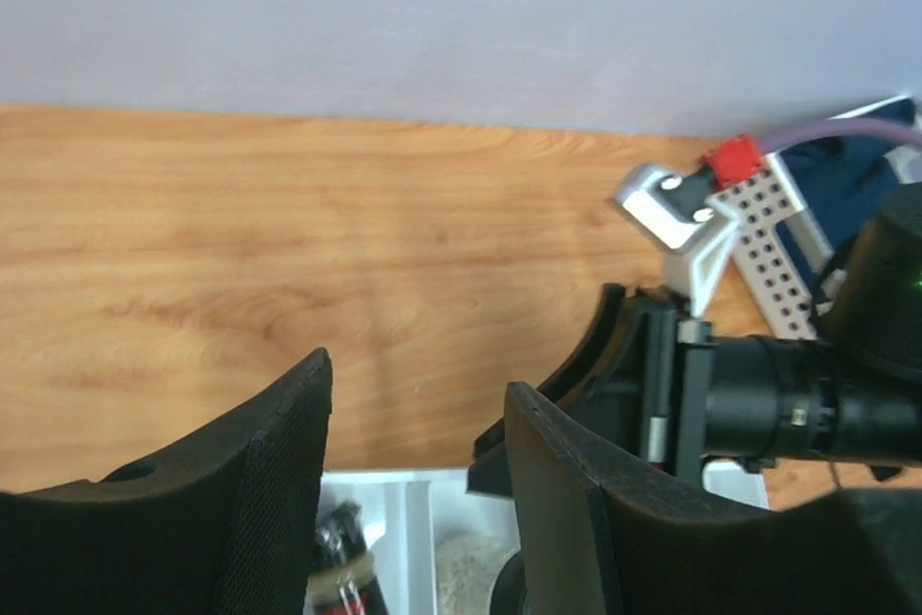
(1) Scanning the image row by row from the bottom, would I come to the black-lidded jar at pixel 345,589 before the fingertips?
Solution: Yes.
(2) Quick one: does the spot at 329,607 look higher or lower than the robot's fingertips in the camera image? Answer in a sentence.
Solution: In the camera image, the spot at 329,607 appears lower than the robot's fingertips.
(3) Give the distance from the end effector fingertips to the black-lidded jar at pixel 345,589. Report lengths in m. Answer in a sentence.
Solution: The distance from the fingertips to the black-lidded jar at pixel 345,589 is 0.177 metres.
